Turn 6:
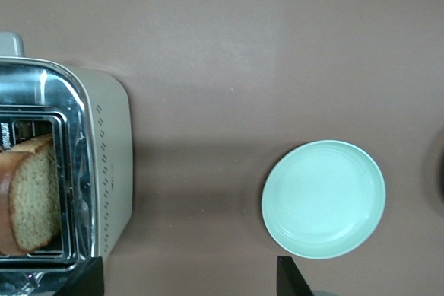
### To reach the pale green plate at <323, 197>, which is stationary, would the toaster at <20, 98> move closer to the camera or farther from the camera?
Farther

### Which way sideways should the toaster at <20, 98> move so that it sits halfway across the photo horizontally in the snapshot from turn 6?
Right

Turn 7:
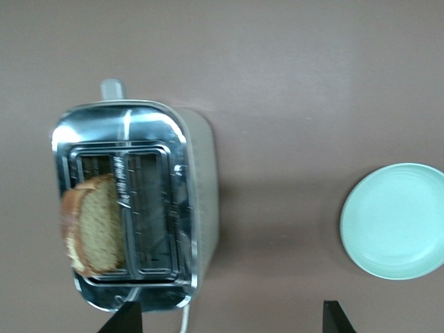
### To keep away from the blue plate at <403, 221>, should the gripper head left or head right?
Left

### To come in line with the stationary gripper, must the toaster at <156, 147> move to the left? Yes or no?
No

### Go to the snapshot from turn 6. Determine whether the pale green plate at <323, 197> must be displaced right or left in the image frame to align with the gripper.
Left

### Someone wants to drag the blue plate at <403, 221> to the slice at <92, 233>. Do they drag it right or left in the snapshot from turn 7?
Left

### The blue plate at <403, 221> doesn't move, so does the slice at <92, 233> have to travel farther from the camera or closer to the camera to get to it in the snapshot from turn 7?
Farther

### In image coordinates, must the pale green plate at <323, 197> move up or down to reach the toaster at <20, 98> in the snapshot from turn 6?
Up

